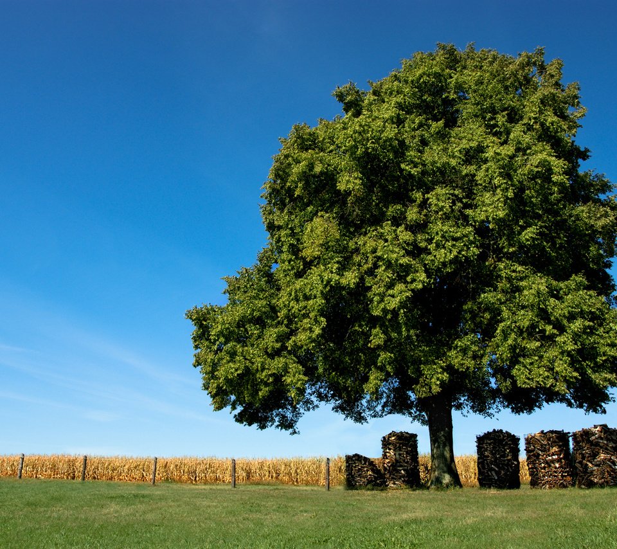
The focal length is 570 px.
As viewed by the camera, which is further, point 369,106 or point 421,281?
point 369,106

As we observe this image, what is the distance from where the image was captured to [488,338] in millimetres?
27875

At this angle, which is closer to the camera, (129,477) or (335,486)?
(335,486)

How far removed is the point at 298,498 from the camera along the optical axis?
83.9 ft

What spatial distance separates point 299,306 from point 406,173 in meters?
8.26

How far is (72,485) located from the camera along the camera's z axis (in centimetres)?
3903

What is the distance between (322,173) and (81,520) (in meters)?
18.7

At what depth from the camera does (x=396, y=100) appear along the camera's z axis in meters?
29.1

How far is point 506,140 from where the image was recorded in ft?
96.4

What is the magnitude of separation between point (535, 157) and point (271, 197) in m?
14.8

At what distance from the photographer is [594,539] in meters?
12.9

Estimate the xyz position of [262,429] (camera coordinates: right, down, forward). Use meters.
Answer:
(-2.72, 9.14, 33.47)

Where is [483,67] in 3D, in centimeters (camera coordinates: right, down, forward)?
(998, -1177, 3225)

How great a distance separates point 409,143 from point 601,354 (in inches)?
528

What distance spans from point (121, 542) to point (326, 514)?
23.2ft

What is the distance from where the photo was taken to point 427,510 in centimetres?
1947

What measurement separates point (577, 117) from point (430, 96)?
332 inches

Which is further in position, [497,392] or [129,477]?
[129,477]

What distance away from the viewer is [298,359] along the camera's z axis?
29.8 meters

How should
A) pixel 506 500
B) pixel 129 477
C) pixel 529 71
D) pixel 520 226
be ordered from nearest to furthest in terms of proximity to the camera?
pixel 506 500 < pixel 520 226 < pixel 529 71 < pixel 129 477

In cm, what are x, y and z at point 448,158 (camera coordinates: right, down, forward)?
(681, -563, 2745)

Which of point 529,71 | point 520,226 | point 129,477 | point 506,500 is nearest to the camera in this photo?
point 506,500

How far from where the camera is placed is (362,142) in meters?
26.6
